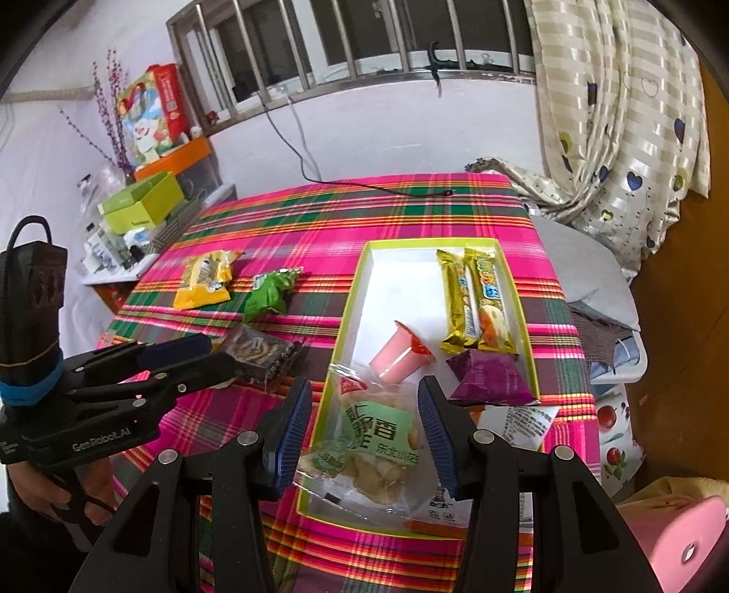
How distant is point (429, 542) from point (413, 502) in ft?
0.148

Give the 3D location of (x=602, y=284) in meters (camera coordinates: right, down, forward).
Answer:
(0.563, -0.061, 0.483)

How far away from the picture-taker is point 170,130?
1.928ft

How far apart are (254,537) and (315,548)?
0.163 meters

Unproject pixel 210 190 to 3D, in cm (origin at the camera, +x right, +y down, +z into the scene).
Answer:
(-53.9, -42.2, 81.8)

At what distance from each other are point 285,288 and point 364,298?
92 millimetres

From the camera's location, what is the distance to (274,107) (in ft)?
2.101

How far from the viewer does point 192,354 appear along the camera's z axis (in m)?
0.178

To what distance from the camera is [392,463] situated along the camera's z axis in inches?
5.65

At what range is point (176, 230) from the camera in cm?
64.5

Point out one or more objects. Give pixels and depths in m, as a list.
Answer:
- pink jelly cup [397,361]: 0.207 m
- green label [378,438]: 0.147 m
- green box [141,201]: 0.508 m
- green-rimmed white tray [378,283]: 0.312 m
- orange-white packet [520,422]: 0.135 m
- purple packet [490,379]: 0.167 m

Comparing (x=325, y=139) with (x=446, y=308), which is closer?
(x=446, y=308)

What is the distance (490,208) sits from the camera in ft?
1.288

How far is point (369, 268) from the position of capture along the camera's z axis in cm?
31.7

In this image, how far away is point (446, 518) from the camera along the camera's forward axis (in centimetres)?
12.3

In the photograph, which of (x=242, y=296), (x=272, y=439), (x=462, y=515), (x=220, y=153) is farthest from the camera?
(x=220, y=153)

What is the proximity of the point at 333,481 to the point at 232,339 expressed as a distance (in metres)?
0.193

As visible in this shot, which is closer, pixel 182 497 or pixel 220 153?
pixel 182 497
